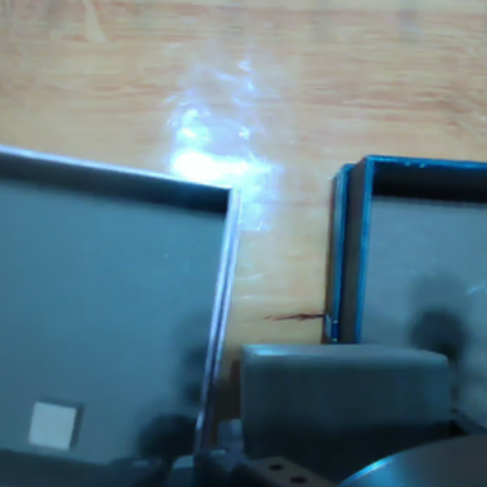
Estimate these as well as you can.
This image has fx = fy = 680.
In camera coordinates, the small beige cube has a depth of 323mm.
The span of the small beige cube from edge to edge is 20mm.
